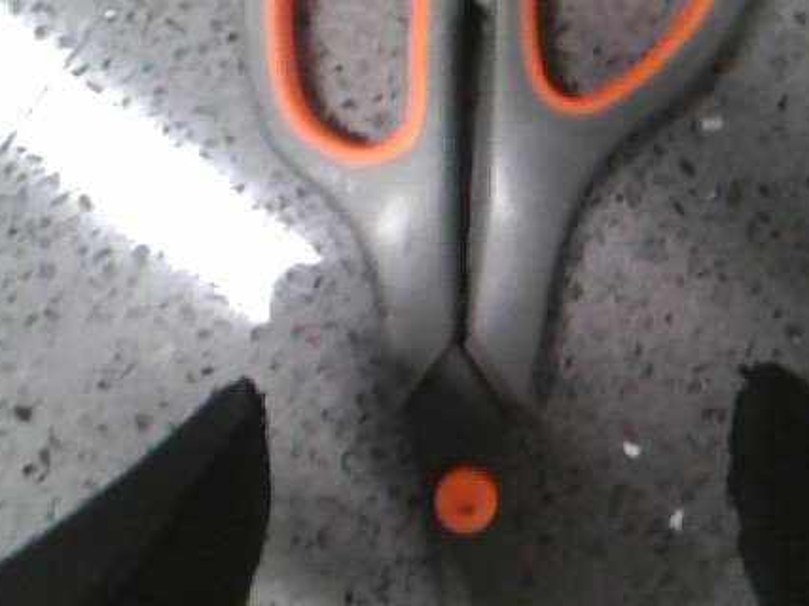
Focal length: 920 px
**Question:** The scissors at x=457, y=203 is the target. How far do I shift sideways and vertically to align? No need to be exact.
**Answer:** Shift 1 centimeter left and 2 centimeters up.

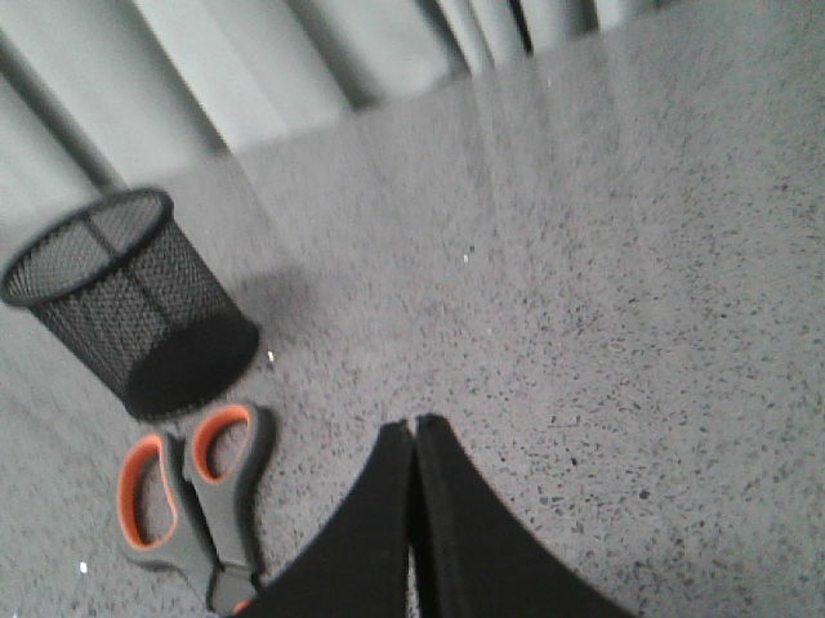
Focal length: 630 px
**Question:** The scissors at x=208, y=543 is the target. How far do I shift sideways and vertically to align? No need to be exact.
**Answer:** Shift 8 centimeters left and 11 centimeters down.

